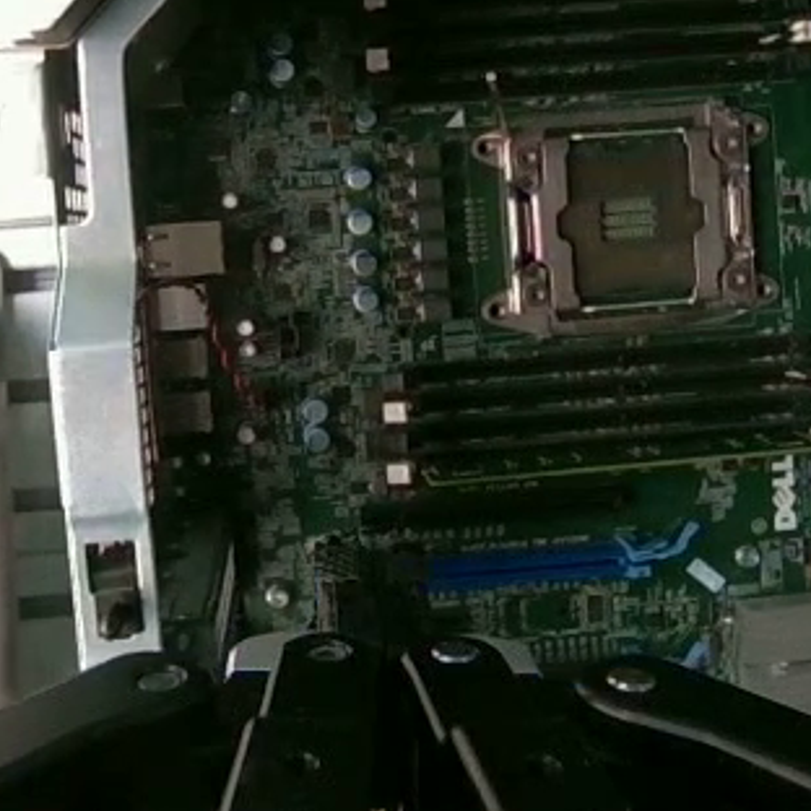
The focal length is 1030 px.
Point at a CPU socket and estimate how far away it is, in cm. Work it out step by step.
Location: (630, 201)
Opposite edges: (507, 227), (749, 211)
Span in the image = sqrt((749 - 507)**2 + (227 - 211)**2) = 243 px
Real span ~ 8.3 cm
Distance = focal length * real span / span in the image = 1030 * 8.3 / 243 = 35.2 cm
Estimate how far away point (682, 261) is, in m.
0.348
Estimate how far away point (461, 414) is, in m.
0.347
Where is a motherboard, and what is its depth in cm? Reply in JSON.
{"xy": [588, 292], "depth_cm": 34.8}
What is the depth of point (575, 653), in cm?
35.6
